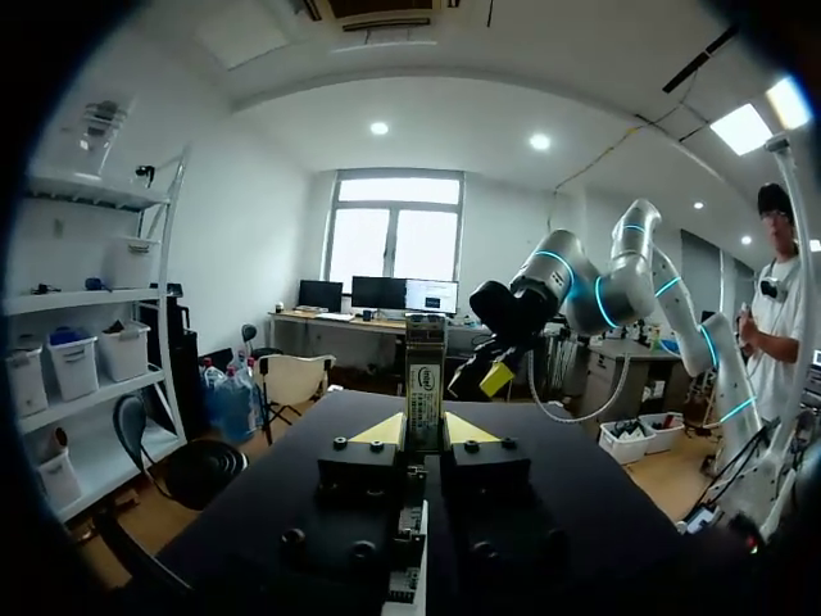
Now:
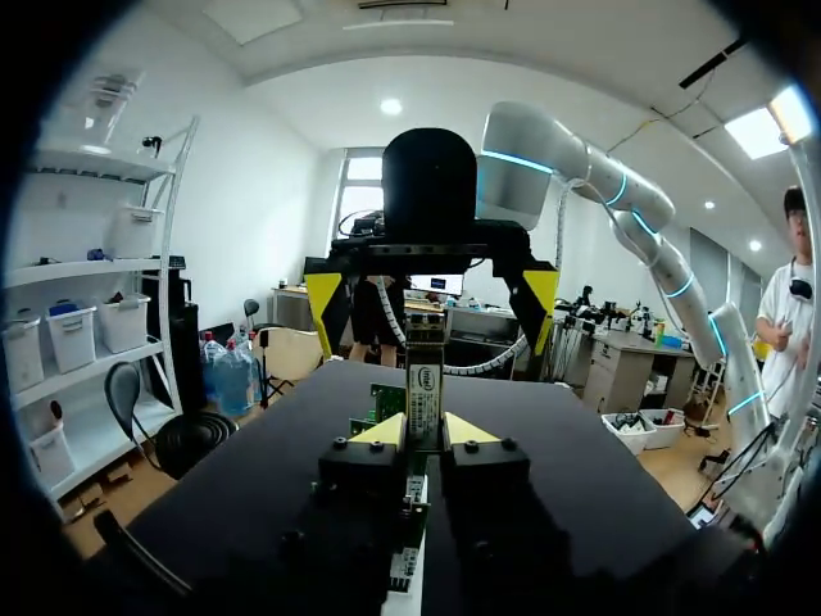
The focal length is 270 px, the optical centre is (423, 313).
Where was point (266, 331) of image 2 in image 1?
[265, 359]
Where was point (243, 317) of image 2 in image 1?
[241, 342]
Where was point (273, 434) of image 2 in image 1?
[284, 465]
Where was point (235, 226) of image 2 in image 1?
[230, 252]
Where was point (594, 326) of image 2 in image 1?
[589, 337]
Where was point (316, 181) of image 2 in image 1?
[308, 204]
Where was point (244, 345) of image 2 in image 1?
[243, 371]
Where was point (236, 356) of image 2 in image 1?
[236, 382]
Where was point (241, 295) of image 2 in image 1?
[239, 321]
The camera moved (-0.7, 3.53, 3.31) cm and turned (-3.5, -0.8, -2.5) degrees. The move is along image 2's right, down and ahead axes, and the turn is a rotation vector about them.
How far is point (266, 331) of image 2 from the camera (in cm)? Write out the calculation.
Same point in image 1: (265, 359)
Lens distortion: too large to triangulate
Estimated depth ~ 124.2 cm
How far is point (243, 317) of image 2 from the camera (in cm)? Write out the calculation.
Same point in image 1: (241, 342)
Lens distortion: too large to triangulate
Estimated depth ~ 222.2 cm
